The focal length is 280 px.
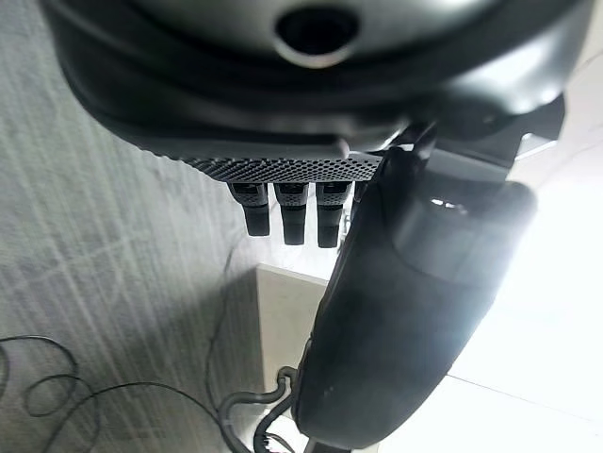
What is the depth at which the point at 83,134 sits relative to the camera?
0.612 m

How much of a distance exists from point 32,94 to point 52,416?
70.7 centimetres

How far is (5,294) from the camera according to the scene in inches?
21.31

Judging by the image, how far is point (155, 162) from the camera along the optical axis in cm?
78.5

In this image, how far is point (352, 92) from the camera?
5.3cm

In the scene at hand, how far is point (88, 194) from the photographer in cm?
64.9

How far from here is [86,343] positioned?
715 mm

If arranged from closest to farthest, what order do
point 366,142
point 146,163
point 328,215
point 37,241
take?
point 366,142 < point 328,215 < point 37,241 < point 146,163

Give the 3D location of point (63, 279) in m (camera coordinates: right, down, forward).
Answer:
(-0.566, 0.091, 0.638)

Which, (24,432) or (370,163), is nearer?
(370,163)

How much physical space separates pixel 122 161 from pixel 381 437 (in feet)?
2.719

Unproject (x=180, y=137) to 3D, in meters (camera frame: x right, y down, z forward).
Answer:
(-0.030, -0.023, 0.064)

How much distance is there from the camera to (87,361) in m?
0.727

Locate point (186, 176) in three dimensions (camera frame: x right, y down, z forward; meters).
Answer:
(-0.407, -0.197, 0.893)

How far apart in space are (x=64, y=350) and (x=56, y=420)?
177mm

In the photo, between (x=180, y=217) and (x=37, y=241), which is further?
(x=180, y=217)

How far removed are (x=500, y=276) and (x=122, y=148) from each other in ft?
2.774

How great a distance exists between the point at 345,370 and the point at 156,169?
0.875m

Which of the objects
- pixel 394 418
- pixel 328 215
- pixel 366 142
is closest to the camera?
pixel 366 142

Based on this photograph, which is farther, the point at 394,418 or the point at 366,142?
the point at 394,418

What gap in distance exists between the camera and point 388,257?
6.4cm

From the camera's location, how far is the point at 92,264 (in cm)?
69.1

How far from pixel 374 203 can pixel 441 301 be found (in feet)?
0.092
